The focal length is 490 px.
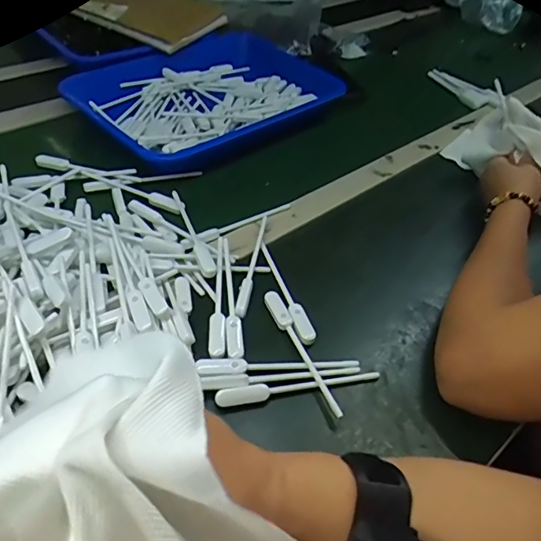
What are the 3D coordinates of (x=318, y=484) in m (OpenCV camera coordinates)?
(0.027, 0.119, 0.274)

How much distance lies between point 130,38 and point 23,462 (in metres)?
0.756

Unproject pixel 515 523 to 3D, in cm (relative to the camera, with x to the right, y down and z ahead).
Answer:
(14.7, 15.2, 29.7)

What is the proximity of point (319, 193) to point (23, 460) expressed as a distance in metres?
0.469

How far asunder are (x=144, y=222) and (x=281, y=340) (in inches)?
8.33

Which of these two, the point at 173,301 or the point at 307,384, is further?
the point at 173,301

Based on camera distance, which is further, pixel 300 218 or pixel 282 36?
pixel 282 36

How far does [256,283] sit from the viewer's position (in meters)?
0.495

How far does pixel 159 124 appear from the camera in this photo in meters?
0.691

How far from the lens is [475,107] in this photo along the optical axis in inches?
33.69

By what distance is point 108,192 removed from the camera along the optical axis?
0.587 m

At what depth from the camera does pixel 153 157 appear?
0.601 m

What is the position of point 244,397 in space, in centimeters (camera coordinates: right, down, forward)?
(-2.1, 10.3, 40.2)

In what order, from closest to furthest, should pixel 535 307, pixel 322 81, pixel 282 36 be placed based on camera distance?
1. pixel 535 307
2. pixel 322 81
3. pixel 282 36

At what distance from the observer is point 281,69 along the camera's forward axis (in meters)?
0.857

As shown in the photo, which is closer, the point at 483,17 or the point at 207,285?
the point at 207,285

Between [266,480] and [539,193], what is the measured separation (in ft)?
1.641

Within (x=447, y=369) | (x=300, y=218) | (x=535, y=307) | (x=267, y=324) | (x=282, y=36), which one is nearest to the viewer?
(x=535, y=307)

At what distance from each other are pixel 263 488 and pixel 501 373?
0.213 meters

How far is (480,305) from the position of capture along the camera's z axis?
1.244ft

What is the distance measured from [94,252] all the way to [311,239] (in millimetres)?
233

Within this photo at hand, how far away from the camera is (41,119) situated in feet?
2.229

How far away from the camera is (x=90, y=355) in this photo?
1.322 ft
